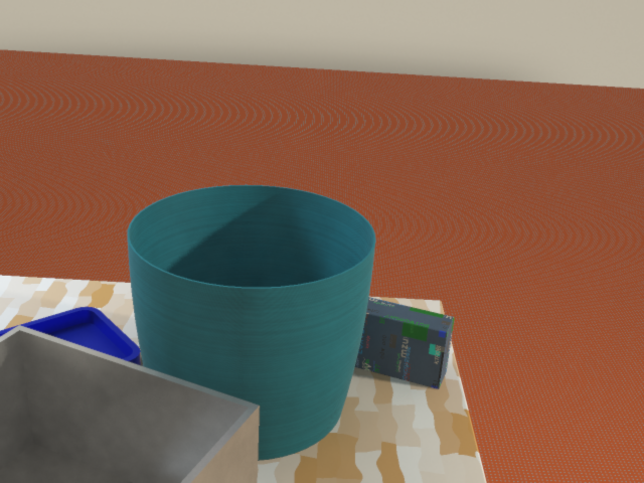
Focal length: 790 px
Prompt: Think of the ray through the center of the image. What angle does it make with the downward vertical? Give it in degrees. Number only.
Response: 65

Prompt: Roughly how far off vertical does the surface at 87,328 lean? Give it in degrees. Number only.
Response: 89

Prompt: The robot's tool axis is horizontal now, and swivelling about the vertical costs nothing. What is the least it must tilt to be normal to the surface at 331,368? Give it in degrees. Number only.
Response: 5

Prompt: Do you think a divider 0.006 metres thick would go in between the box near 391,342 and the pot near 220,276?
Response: yes

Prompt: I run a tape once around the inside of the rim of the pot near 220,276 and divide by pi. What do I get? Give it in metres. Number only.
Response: 0.222

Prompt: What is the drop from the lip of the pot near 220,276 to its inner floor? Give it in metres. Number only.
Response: 0.186

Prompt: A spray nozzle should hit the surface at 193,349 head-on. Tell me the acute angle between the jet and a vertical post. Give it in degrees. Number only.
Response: 86

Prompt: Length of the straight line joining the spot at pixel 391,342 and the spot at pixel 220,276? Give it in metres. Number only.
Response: 0.197

